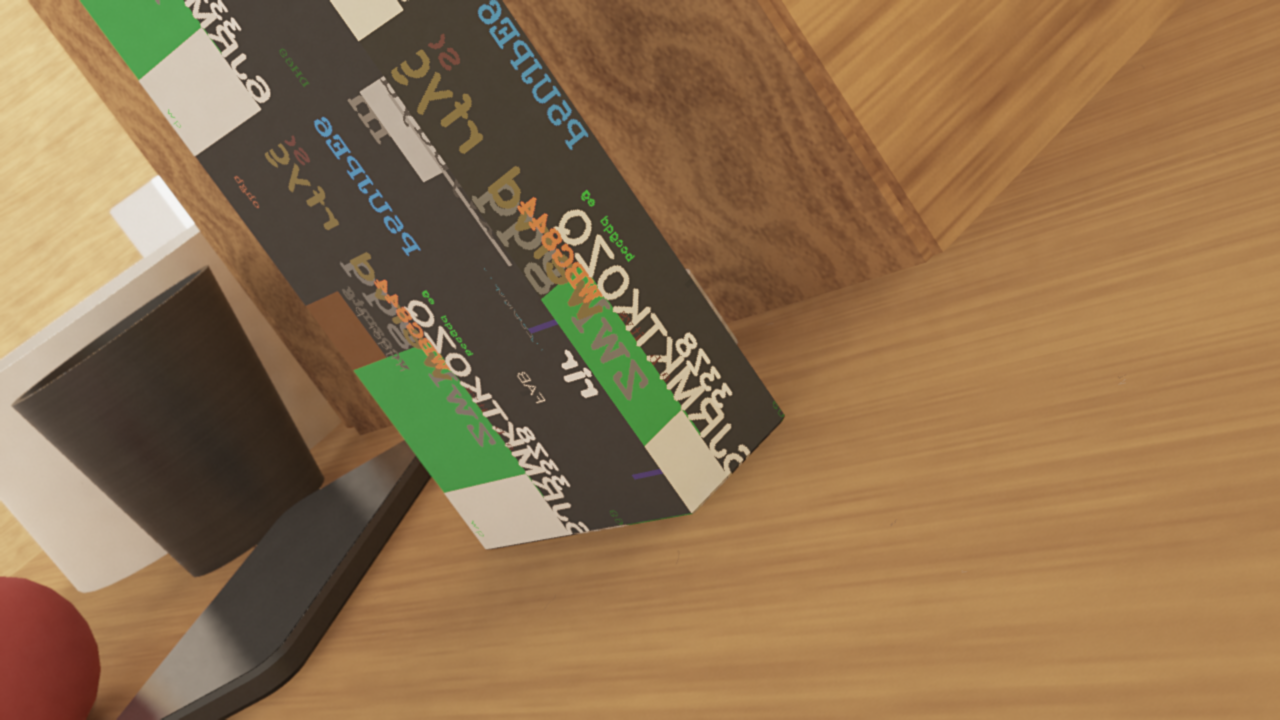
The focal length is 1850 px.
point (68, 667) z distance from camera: 54 cm.
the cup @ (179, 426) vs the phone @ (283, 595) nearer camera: The phone.
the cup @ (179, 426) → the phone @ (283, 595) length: 13 cm.
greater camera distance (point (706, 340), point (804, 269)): Point (804, 269).
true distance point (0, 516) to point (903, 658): 431 cm.
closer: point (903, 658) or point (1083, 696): Point (1083, 696).
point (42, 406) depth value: 62 cm.
